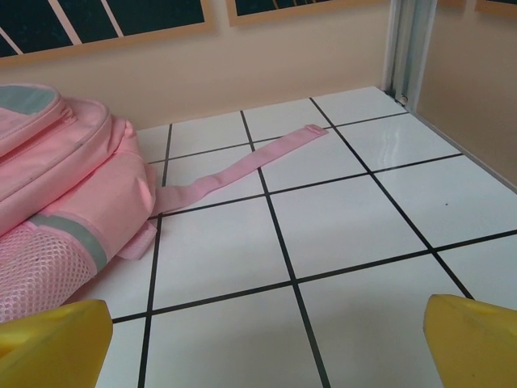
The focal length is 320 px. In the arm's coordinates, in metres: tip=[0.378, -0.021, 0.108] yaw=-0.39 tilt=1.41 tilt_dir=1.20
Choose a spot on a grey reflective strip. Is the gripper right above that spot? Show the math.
Grey reflective strip: at (73, 228)
Spot straight below the gripper: below the image
Offset right in the image ≈ -0.125 m
Offset up in the image ≈ 0.096 m
Image right, in the arm's axes = (cos(yaw), sin(yaw)) = (cos(-0.39), sin(-0.39)) = (0.925, -0.380)
Image up, in the arm's axes = (-sin(yaw), cos(yaw)) = (0.380, 0.925)
Move = offset right × image right + offset up × image up = -0.125 × (0.925, -0.380) + 0.096 × (0.380, 0.925) = (-0.079, 0.136) m
New position = tip + move = (0.378, -0.021) + (-0.079, 0.136) = (0.299, 0.115) m
Distance to move = √((-0.079)² + 0.136²) = 0.157 m
Lined up (within 0.02 m)? 0.157 ≥ 0.02, so no
